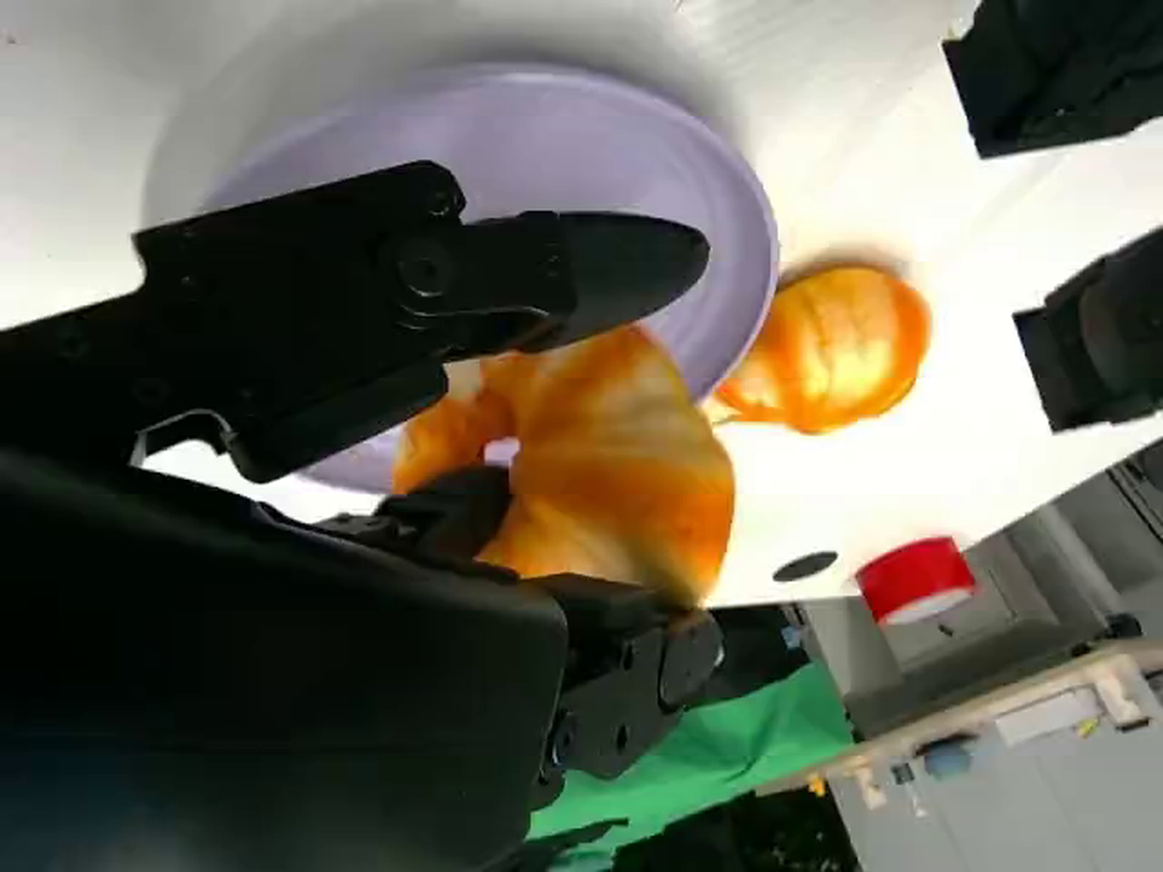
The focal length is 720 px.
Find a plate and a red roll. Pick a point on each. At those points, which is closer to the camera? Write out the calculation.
Plate: at (547, 153), depth ~ 20.0 cm
Red roll: at (918, 578), depth ~ 61.2 cm
Depths: 20.0 < 61.2
Closer to the camera: plate
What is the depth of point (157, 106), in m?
0.17
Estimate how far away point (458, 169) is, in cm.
19.7
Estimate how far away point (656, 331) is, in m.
0.28
